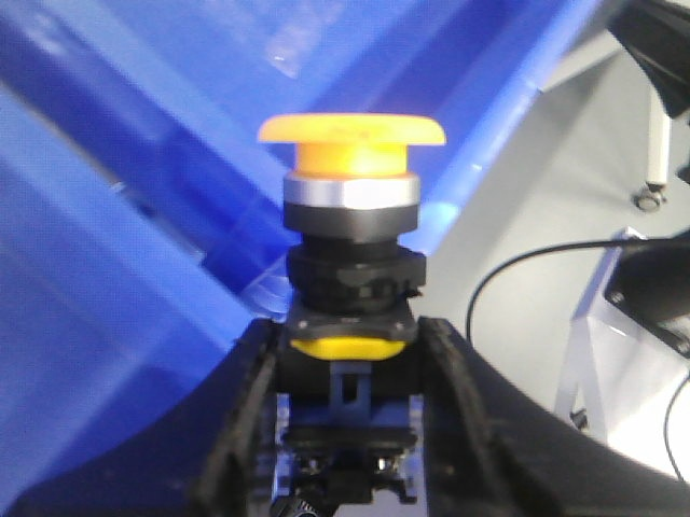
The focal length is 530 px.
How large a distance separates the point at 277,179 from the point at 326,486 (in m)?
0.13

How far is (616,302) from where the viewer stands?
46.2 cm

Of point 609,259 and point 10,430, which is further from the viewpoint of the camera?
point 609,259

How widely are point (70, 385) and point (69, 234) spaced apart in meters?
0.15

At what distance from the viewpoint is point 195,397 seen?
0.09 metres

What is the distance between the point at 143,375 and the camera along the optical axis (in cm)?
31.3

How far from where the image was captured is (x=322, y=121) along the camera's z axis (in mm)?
99

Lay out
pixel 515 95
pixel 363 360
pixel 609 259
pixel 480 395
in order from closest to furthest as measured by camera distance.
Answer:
pixel 480 395, pixel 363 360, pixel 515 95, pixel 609 259

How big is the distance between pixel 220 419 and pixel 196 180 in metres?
0.18

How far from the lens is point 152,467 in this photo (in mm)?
64

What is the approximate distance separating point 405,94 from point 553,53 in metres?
0.17

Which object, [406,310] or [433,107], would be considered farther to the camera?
[433,107]

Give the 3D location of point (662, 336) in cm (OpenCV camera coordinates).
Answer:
(26.7, 8.6, 44.9)

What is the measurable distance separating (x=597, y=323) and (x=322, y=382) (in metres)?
0.41

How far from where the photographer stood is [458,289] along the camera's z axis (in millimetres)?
1304

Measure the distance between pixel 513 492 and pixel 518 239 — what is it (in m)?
1.41

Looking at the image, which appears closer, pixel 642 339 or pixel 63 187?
pixel 63 187

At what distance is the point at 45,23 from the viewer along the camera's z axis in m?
0.21

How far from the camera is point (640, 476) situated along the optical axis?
6.3cm

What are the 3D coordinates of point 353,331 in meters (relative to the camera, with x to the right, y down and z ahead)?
(0.001, 0.019, 0.106)

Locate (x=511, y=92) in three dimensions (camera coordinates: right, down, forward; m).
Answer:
(0.085, -0.073, 0.272)

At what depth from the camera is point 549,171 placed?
4.980 ft

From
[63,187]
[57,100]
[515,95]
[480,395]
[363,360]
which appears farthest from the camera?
[515,95]
